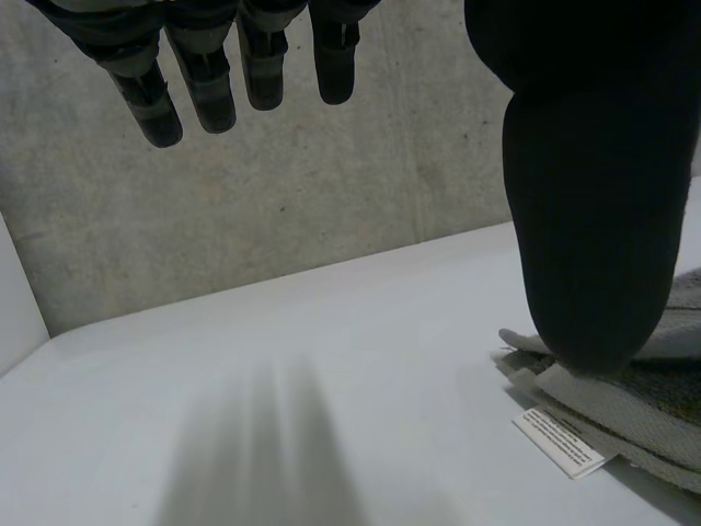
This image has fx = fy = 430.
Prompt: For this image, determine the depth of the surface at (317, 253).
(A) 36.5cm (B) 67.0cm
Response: B

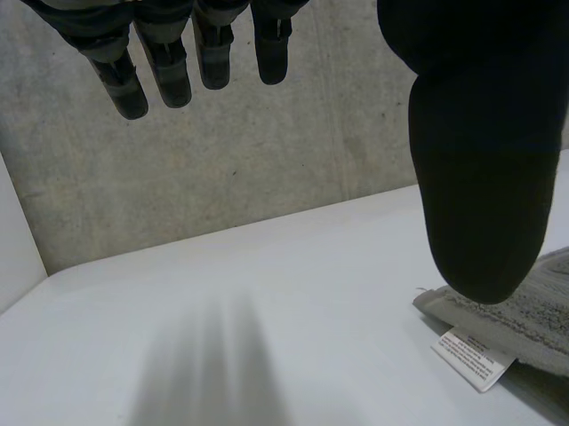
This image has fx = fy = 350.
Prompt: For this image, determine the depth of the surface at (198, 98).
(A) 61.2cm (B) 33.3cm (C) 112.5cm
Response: A

